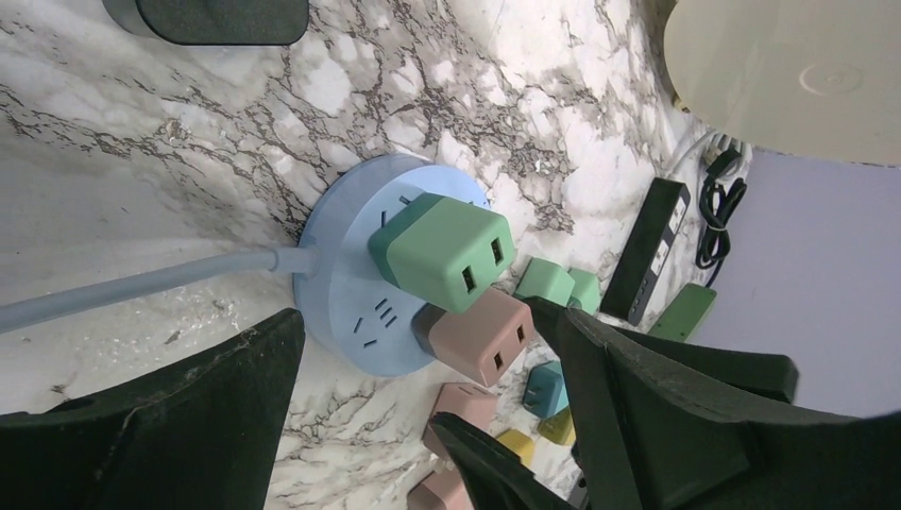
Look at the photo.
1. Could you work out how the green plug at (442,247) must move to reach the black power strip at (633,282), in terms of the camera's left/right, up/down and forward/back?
7.4 inches to the right; 1.1 inches down; 11.8 inches forward
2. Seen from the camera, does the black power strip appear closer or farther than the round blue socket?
farther
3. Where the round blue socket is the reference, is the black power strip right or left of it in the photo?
right
